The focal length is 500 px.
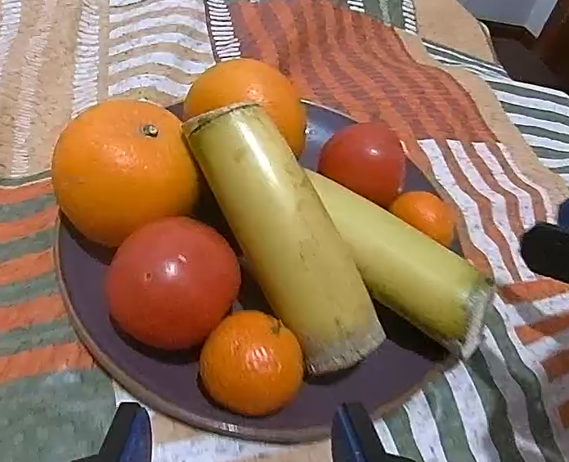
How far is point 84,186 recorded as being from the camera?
0.18 metres

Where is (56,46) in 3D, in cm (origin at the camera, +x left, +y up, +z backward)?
(15.1, 13.0, -30.1)

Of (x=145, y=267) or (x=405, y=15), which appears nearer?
(x=145, y=267)

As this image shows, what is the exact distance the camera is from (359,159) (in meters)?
0.23

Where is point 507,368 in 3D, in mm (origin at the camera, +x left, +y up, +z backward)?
(-106, -62, -214)

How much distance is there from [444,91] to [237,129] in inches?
8.92

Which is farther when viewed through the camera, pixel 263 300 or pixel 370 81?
pixel 370 81

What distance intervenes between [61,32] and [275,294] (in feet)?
0.84

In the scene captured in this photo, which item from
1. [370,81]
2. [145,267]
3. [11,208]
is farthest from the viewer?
[370,81]

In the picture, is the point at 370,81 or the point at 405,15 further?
the point at 405,15

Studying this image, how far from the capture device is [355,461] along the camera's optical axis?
0.09 m

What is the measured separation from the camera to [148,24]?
33.0 cm

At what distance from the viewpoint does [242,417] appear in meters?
0.17

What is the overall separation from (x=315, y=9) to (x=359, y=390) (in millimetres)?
309

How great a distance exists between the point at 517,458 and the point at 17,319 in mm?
226

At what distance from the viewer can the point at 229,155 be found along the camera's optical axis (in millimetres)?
186

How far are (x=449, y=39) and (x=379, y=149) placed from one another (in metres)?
0.32

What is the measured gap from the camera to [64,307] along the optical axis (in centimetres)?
19.4

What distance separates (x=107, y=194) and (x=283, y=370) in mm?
94

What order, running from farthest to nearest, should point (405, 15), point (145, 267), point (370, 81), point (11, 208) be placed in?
point (405, 15)
point (370, 81)
point (11, 208)
point (145, 267)

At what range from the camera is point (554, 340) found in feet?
0.77

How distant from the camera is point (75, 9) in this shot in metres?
0.33

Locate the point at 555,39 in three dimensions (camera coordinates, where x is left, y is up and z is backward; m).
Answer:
(-1.185, 0.859, -1.861)
